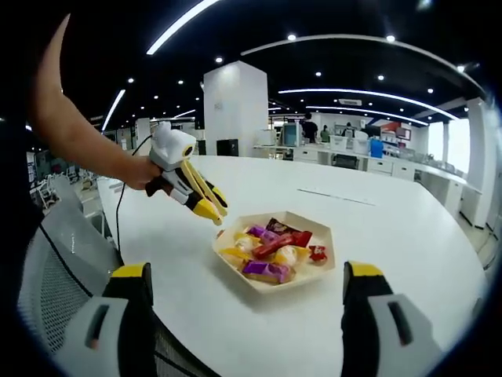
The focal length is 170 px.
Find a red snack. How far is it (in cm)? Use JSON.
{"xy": [262, 251], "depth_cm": 25.2}
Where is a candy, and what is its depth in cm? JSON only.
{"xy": [255, 270], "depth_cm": 22.3}
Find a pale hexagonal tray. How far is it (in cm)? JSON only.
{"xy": [307, 271], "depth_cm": 22.5}
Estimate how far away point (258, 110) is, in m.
3.200
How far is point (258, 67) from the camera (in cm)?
318.8
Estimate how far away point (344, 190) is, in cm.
57.8
